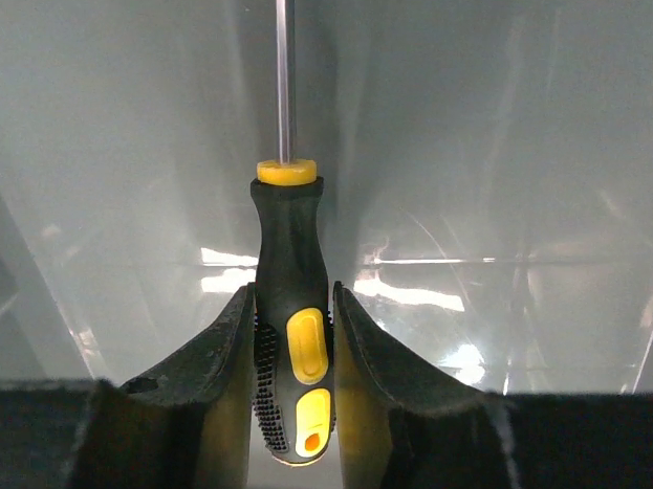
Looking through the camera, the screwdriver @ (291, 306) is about 12.8 cm away.
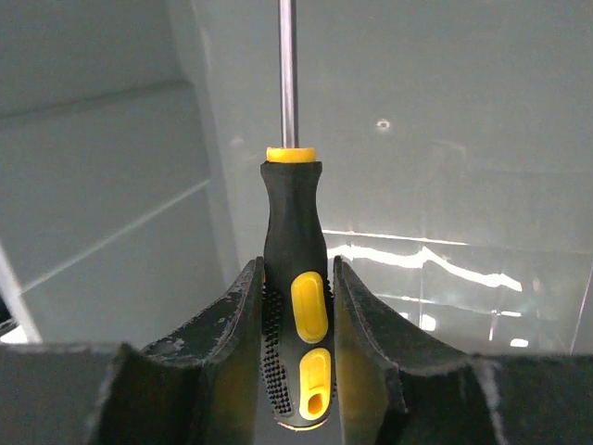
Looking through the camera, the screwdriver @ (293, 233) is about 12.7 cm away.
